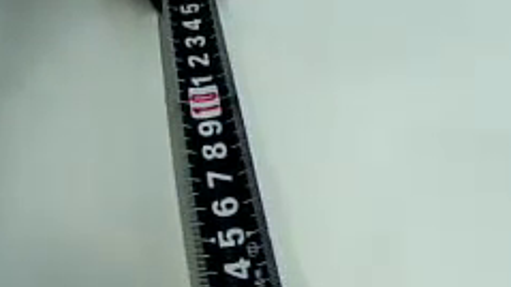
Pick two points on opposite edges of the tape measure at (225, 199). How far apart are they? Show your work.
Real size: about 2.5 cm
Endpoints: (183, 209), (258, 192)
Size in pixels = sqrt((258 - 183)^2 + (209 - 192)^2) = 77 px
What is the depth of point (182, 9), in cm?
18.1
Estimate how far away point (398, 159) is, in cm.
15.4
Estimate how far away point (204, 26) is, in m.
0.18
